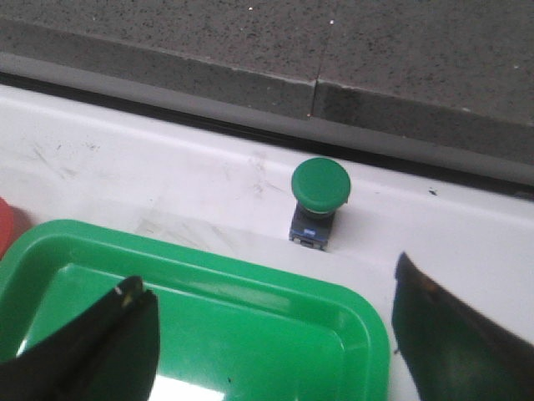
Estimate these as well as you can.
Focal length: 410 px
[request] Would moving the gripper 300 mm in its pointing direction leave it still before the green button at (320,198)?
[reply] No
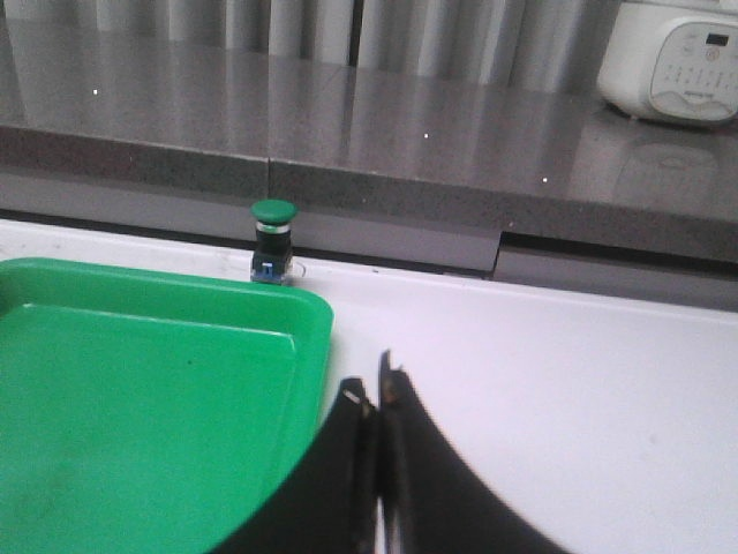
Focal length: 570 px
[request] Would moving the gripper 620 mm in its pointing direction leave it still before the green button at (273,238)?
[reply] No
